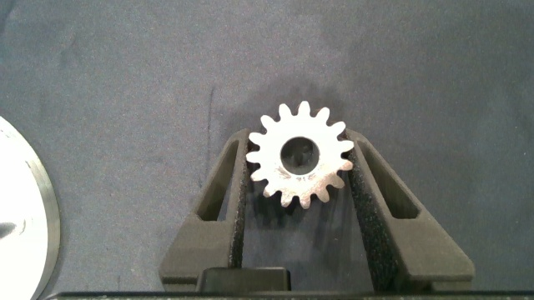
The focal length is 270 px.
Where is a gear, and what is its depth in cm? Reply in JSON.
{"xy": [299, 159], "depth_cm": 11.9}
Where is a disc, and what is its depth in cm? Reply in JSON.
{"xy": [28, 202], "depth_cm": 13.2}
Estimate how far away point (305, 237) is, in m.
0.135
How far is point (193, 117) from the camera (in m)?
0.130
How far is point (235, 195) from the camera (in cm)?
8.4
